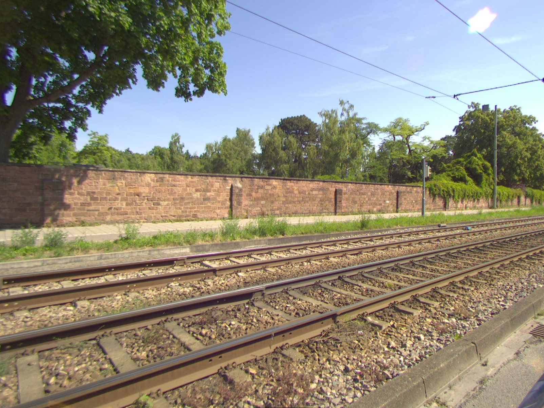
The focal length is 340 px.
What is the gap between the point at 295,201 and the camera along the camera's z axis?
1861 centimetres

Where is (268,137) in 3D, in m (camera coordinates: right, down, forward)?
(-0.49, -10.01, 52.71)

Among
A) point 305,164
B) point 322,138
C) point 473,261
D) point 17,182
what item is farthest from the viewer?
point 305,164

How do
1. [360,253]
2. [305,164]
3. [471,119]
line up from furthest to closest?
[471,119]
[305,164]
[360,253]

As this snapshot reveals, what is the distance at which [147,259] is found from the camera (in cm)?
714

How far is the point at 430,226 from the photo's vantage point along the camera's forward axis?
15.8m

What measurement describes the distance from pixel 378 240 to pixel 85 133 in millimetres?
70023

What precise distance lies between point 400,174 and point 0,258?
181ft

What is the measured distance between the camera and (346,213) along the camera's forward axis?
21173 mm

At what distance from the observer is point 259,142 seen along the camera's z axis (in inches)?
2157

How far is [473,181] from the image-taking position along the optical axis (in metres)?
34.0

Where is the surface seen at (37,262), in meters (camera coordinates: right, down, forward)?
(-4.47, 1.08, 6.70)

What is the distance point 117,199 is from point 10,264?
6872mm

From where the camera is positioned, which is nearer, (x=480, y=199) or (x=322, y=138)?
(x=480, y=199)

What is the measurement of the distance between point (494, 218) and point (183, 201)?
1930cm

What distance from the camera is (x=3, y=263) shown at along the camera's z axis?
637 centimetres

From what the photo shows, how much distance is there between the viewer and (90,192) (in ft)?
41.2

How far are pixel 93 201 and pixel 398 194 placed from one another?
19938mm

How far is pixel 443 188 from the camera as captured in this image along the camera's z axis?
94.0ft

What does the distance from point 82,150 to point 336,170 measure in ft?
175

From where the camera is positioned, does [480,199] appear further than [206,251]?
Yes

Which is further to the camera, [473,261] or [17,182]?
[17,182]

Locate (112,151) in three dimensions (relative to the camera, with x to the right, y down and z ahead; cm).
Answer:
(-3350, -1063, 7262)
